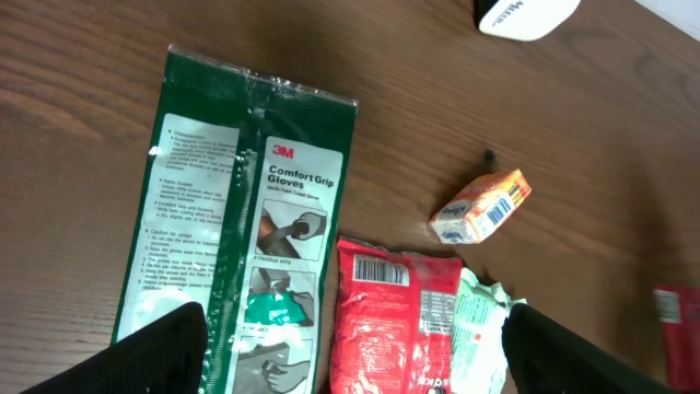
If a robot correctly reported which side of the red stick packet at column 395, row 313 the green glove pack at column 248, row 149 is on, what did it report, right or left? left
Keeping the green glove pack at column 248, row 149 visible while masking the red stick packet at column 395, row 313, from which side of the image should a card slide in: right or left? right
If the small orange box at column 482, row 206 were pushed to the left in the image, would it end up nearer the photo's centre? yes
